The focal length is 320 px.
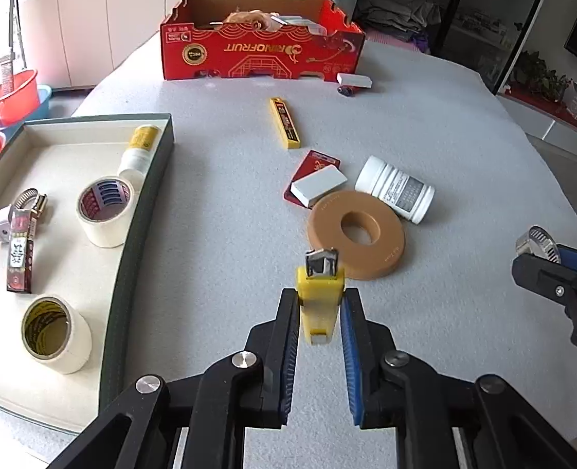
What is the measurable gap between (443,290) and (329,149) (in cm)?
19.1

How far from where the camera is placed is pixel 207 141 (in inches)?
12.68

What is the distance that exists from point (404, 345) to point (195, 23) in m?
0.648

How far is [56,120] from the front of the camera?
26.9 cm

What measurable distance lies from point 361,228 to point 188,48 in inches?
13.07

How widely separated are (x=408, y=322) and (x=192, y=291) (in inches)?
6.44

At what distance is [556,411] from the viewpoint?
0.172 meters

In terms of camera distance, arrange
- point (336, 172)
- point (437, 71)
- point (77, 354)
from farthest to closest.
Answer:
point (437, 71) → point (336, 172) → point (77, 354)

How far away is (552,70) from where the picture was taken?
4.183 feet

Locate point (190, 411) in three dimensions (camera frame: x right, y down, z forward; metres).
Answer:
(-0.026, 0.045, 0.069)

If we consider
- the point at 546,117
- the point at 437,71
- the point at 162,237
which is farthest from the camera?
the point at 546,117

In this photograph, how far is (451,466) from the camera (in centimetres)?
4.2

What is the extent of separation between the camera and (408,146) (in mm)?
363

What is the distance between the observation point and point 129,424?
6.0 cm

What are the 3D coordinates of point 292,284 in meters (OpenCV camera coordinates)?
(0.003, 0.037, 0.235)

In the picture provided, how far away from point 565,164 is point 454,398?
2.454m

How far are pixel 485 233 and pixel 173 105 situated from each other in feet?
1.307

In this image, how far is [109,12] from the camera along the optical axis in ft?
3.017

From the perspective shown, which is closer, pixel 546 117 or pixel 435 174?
pixel 435 174

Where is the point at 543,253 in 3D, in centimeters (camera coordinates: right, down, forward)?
(16.3, 1.4, 15.5)

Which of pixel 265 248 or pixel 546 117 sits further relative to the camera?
pixel 546 117

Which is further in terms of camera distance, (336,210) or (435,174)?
(435,174)

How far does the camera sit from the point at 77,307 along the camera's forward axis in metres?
0.193
